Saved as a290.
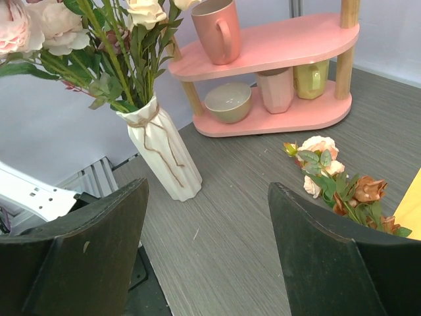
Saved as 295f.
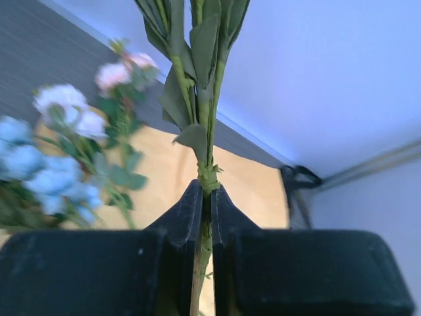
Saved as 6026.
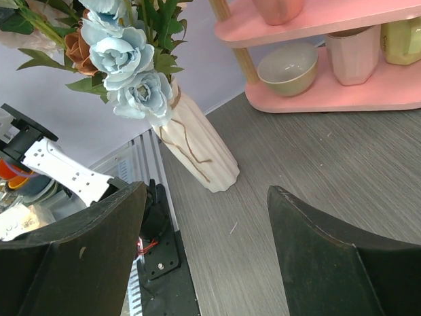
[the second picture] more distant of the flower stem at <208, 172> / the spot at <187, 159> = The spot at <187, 159>.
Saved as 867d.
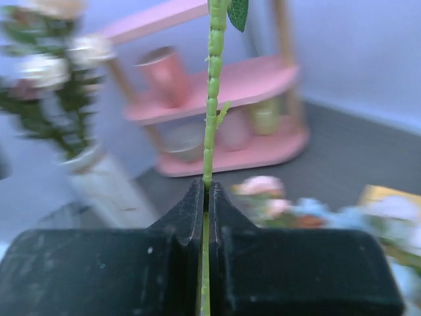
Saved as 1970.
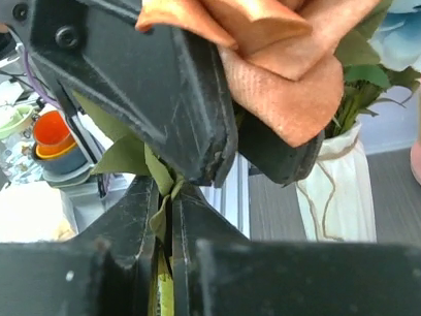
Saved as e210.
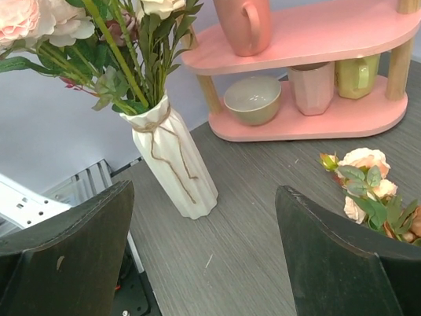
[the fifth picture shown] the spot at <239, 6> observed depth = 8 cm.
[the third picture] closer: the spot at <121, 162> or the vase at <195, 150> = The vase at <195, 150>.
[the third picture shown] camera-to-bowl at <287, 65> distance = 54 cm.
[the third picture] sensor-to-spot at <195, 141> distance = 41 cm.
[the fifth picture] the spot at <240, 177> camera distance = 74 cm.
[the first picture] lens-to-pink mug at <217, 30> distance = 44 cm.
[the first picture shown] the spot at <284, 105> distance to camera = 59 cm.
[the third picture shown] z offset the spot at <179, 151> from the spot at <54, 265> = 37 cm.
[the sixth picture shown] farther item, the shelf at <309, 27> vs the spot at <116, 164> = The spot at <116, 164>.
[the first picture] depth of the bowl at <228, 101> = 65 cm.
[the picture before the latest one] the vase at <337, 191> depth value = 42 cm.
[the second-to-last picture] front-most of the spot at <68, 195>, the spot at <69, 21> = The spot at <69, 21>.
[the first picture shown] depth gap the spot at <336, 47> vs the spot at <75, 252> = 37 cm.
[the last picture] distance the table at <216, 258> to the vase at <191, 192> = 11 cm.
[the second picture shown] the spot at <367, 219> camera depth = 59 cm.
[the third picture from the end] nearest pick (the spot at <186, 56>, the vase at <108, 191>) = The vase at <108, 191>.
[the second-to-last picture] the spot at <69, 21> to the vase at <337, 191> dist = 36 cm.
